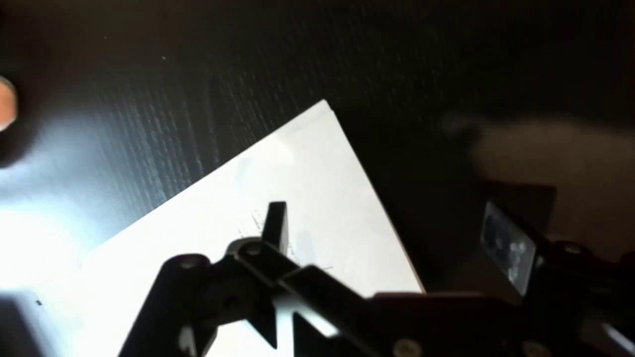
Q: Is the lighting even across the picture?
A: No, there is a bright, washed-out glare at the lower left while the right side is quite dark.
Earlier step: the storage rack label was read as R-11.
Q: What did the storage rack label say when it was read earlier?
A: The storage rack label was read as R-11.
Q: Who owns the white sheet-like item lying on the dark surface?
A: The photo doesn't show who owns it, so I can't tell.
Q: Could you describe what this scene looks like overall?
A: A white, paper-like sheet or stack with a few faint dark marks lies on a dark surface with a visible grain. Black gripper parts reach in along the bottom and right, and a small orange-toned object is partly visible at the left edge.
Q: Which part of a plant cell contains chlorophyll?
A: The chloroplasts
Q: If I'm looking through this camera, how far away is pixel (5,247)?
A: 32 centimeters
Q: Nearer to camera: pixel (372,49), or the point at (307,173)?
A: Pixel (372,49)
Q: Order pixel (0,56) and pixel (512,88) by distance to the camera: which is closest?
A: Pixel (512,88)
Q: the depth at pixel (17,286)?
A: 34 centimeters
